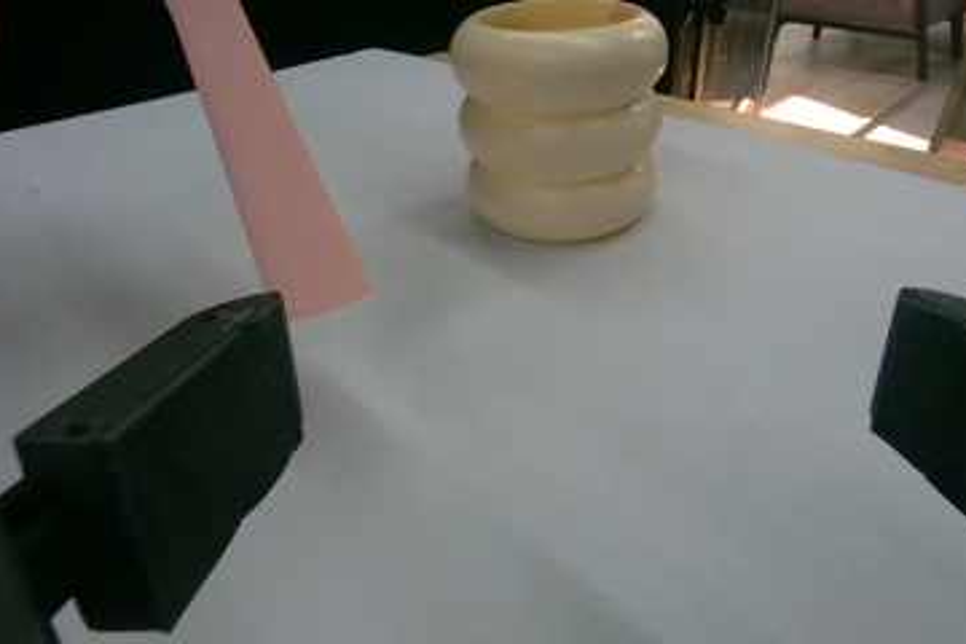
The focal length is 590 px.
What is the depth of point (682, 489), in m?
0.18
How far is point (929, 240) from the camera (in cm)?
29.2
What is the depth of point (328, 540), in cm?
17.1
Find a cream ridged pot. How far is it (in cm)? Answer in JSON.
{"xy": [559, 60], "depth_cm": 23.9}
